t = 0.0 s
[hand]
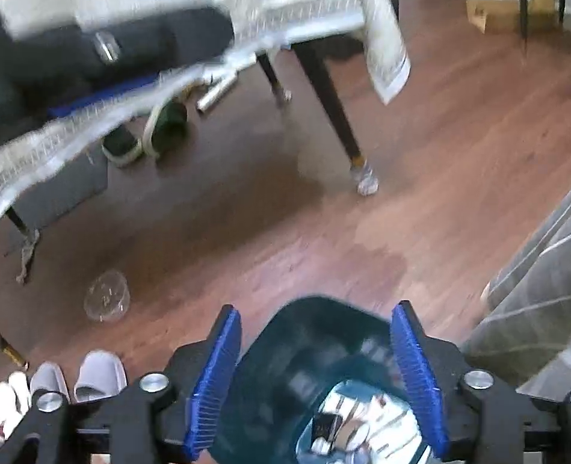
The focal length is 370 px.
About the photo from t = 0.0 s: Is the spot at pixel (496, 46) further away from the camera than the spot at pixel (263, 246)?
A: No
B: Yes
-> B
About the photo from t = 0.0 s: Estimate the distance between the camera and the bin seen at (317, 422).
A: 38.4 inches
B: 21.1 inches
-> B
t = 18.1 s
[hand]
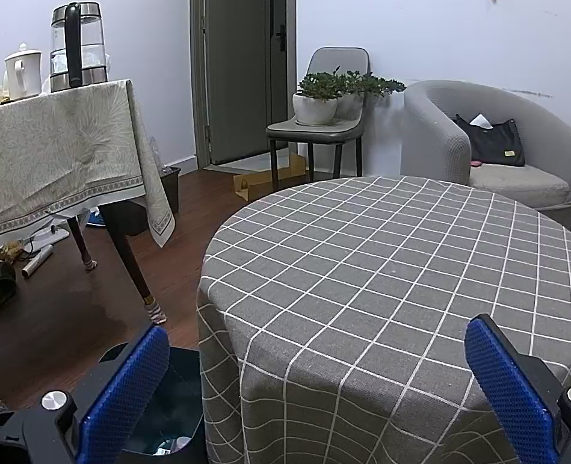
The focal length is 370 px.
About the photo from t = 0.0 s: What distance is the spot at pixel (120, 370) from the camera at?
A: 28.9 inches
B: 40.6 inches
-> A
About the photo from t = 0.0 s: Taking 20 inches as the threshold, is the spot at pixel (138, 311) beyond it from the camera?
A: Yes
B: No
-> A
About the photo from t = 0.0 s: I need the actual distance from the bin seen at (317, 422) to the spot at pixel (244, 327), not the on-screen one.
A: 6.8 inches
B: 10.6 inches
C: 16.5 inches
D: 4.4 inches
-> B
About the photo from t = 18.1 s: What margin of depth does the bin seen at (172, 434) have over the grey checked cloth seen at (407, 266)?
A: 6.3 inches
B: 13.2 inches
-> B
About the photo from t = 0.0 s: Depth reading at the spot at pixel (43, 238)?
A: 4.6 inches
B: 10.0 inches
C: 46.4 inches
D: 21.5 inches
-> C
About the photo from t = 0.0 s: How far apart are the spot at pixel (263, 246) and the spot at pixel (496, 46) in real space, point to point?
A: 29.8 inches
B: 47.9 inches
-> B
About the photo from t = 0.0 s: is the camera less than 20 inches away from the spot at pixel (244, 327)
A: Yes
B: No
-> B
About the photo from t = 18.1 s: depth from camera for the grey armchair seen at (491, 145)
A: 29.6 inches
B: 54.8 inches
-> B
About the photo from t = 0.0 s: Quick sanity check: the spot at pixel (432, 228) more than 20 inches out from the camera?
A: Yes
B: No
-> A
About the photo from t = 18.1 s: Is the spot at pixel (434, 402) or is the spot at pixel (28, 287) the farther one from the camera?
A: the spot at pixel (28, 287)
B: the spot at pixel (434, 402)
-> A
